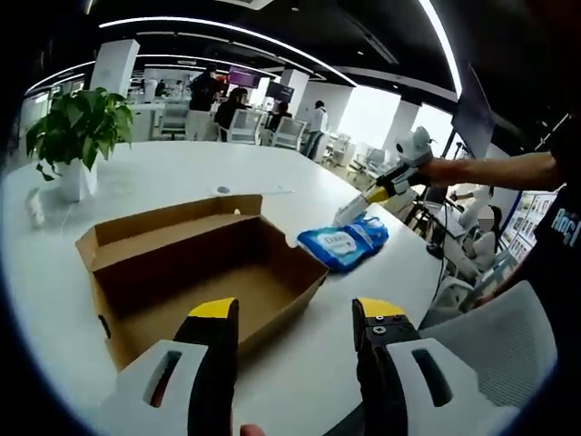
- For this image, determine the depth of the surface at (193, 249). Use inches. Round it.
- 10 in
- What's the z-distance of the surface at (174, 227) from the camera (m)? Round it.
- 0.31 m
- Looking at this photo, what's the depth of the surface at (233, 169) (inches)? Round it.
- 27 in
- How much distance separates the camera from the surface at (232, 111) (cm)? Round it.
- 226 cm
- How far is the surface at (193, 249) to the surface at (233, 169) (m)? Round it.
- 0.51 m
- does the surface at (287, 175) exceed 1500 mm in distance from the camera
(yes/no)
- no
